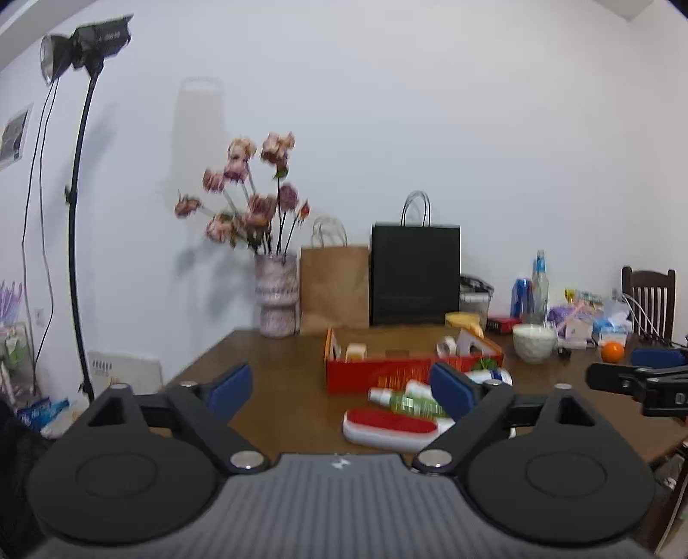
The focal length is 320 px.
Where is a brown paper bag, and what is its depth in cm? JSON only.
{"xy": [333, 272], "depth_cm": 95.4}
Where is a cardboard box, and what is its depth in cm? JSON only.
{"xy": [400, 361], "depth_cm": 53.1}
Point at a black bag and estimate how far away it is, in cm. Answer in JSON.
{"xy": [414, 261], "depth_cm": 89.6}
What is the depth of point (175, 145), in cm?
96.7
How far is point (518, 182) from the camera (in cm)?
96.5
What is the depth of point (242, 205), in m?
0.976
